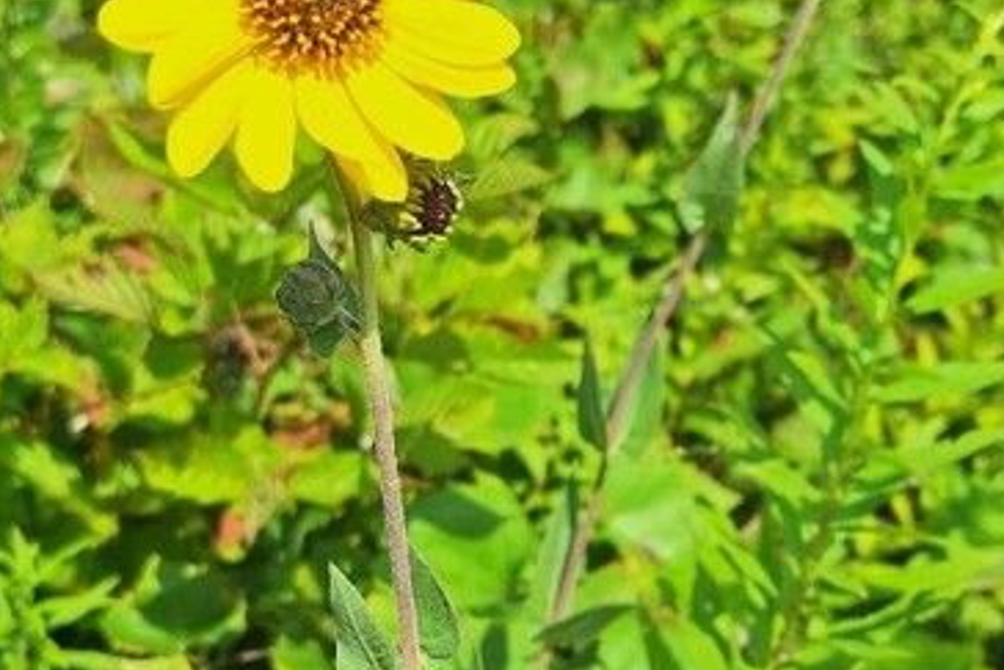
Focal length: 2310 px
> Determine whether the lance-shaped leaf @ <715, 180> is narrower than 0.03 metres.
Yep.
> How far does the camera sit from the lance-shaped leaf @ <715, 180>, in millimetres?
The camera is 571 millimetres from the lance-shaped leaf @ <715, 180>.
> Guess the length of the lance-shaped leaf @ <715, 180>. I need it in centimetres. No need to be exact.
I'd put the lance-shaped leaf @ <715, 180> at 3 centimetres.
